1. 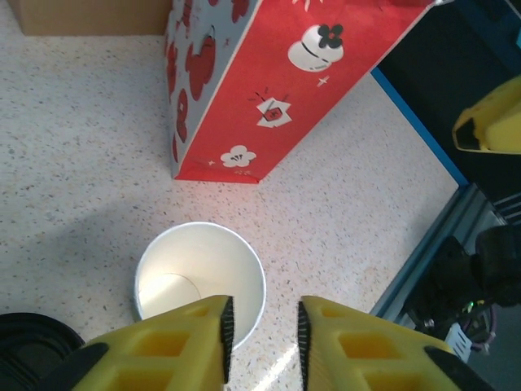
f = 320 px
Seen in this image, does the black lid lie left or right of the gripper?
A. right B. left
B
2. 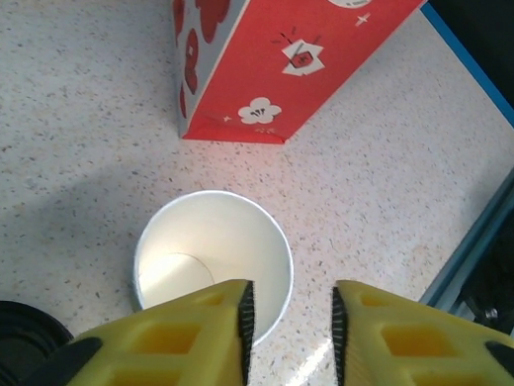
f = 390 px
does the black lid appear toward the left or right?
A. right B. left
B
